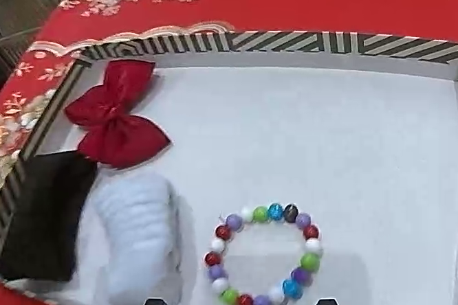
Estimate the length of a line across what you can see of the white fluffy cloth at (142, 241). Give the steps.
True span: about 4.1 cm
Edges: (109, 247), (178, 236)
Apparent span = sqrt((178 - 109)^2 + (247 - 236)^2) = 70 px
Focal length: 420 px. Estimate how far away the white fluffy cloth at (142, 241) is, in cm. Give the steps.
Depth = focal length * true span / apparent span = 420 * 4.1 / 70 = 24.6 cm
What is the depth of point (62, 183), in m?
0.293
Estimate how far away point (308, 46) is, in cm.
29.8
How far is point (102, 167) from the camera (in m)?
0.322
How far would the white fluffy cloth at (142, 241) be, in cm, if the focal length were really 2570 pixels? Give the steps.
Depth = focal length * true span / apparent span = 2570 * 4.1 / 70 = 150.5 cm
